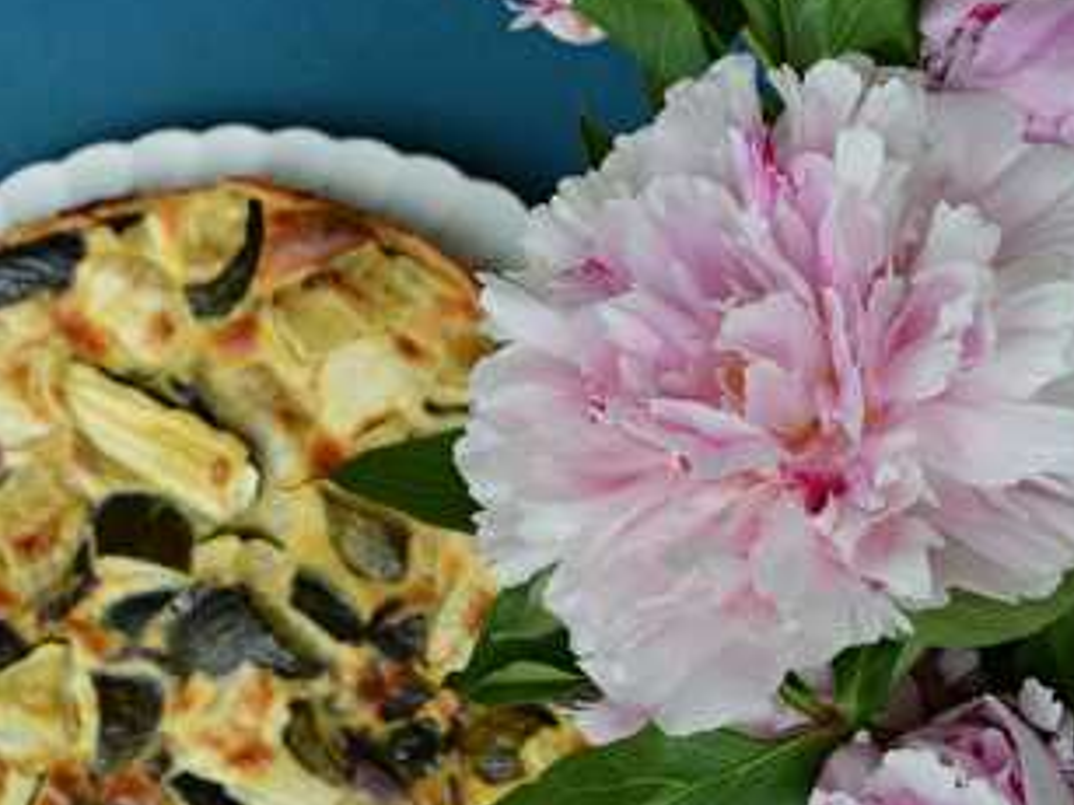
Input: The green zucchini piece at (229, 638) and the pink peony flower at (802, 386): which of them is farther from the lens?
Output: Of the green zucchini piece at (229, 638) and the pink peony flower at (802, 386), the more distant from the viewpoint is the green zucchini piece.
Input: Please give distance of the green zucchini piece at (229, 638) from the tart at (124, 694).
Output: Between the green zucchini piece at (229, 638) and the tart at (124, 694), the distance is 3.7 cm.
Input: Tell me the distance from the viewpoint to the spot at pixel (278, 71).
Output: The camera sees the spot at pixel (278, 71) at a depth of 116.5 cm.
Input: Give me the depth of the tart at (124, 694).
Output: From the lens, the tart at (124, 694) is about 107.6 cm away.
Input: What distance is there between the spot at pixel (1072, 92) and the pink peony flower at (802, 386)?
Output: Taking depth into account, the spot at pixel (1072, 92) and the pink peony flower at (802, 386) are 8.1 cm apart.
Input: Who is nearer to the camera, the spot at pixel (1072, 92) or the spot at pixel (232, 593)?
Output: Looking at the spot at pixel (1072, 92) and the spot at pixel (232, 593), what sits nearer the lens is the spot at pixel (1072, 92).
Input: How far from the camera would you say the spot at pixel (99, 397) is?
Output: In camera coordinates, the spot at pixel (99, 397) has a depth of 107.4 cm.
